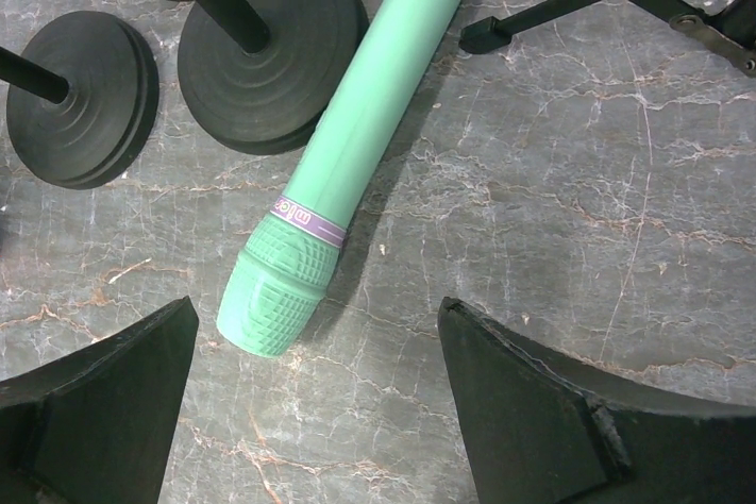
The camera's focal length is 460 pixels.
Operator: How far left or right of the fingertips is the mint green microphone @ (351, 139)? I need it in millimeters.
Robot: right by 15
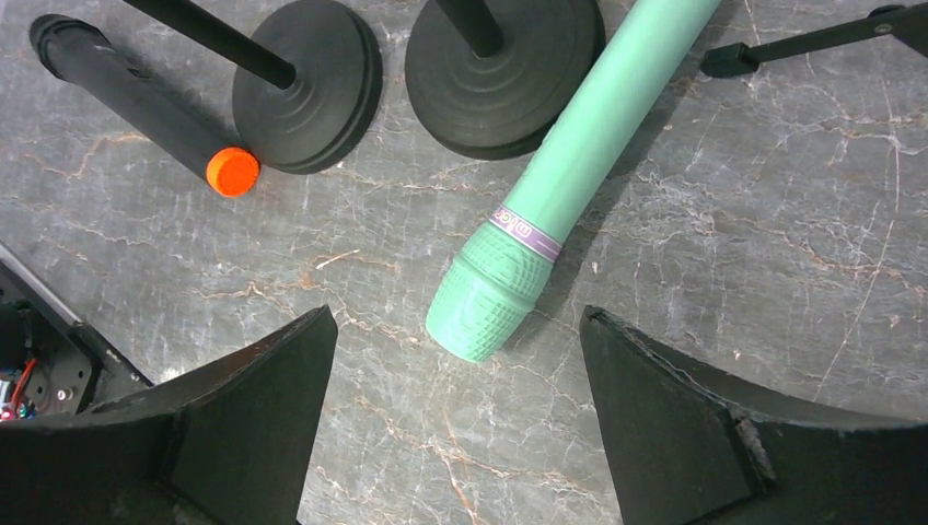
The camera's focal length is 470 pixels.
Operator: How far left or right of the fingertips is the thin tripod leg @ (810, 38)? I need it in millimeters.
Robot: right by 132
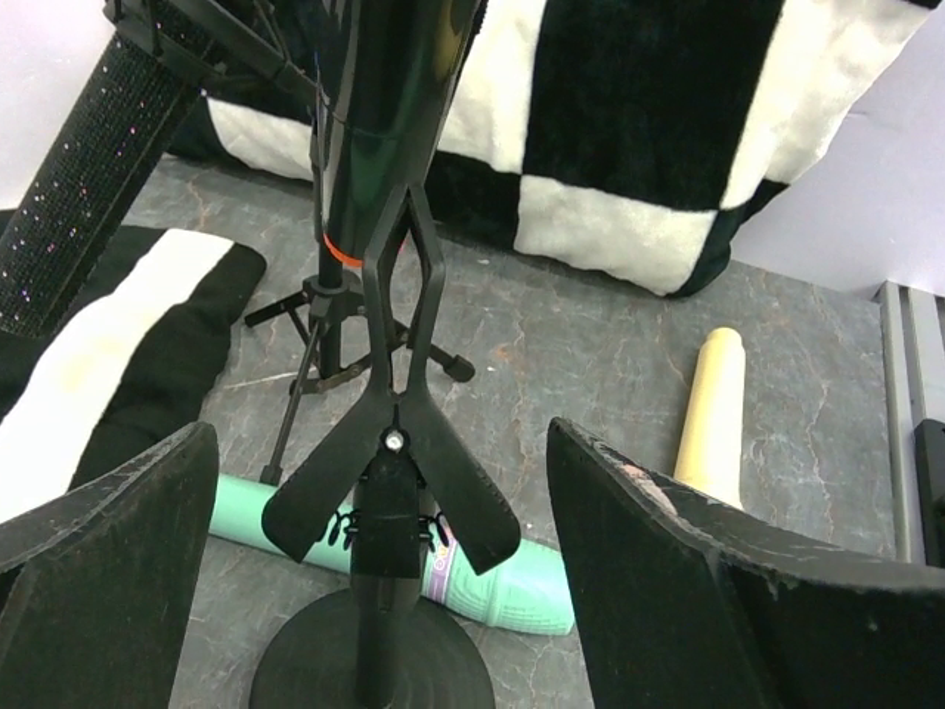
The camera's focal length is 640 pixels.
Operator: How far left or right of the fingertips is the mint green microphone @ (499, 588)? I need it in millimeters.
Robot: right by 54
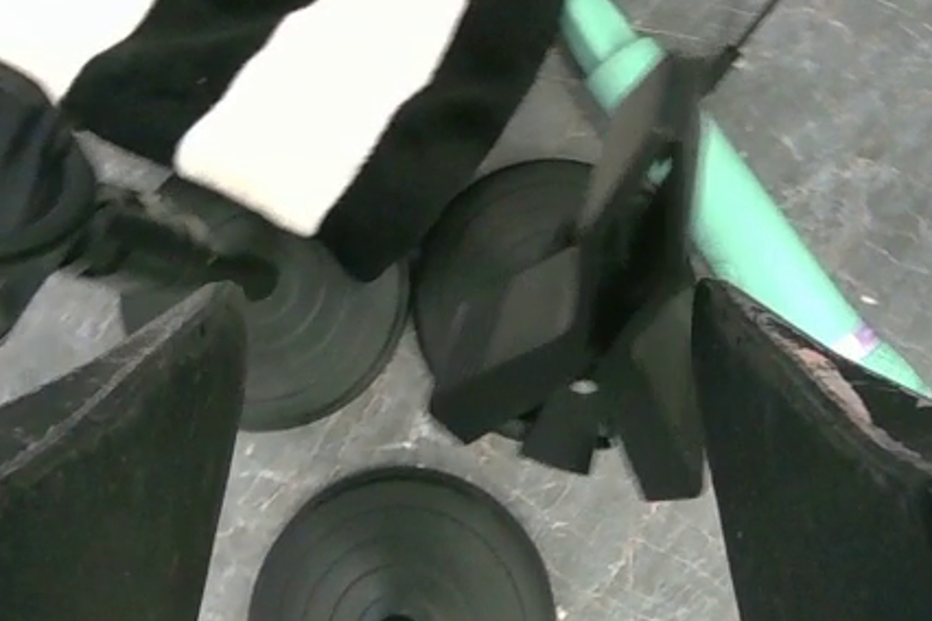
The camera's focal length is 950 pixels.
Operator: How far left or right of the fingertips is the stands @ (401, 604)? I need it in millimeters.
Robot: left by 25
